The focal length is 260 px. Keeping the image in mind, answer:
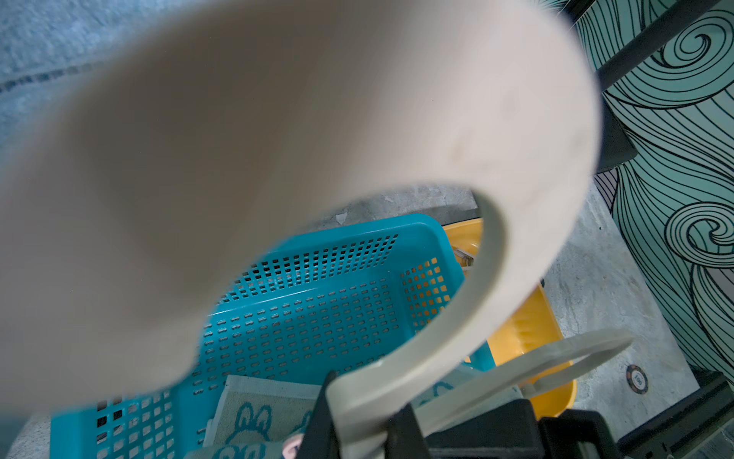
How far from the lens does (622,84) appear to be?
0.529m

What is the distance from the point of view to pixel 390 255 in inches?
13.61

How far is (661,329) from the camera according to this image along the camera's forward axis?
0.470m

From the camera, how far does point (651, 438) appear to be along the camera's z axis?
388mm

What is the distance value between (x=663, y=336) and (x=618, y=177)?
0.304m

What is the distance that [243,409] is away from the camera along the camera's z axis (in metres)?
0.287

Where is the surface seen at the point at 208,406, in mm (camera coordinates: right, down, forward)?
(-171, 179, 285)

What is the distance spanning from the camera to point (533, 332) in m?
0.372

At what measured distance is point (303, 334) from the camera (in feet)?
1.072

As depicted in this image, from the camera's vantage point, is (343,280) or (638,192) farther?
(638,192)

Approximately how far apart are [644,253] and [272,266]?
74.2 centimetres

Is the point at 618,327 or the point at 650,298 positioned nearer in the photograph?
the point at 618,327

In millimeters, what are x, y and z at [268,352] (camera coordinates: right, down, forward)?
(-115, 135, 315)

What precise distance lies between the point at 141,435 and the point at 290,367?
139mm

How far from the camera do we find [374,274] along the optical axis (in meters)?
0.369

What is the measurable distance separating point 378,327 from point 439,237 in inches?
5.68

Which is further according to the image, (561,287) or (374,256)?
(561,287)
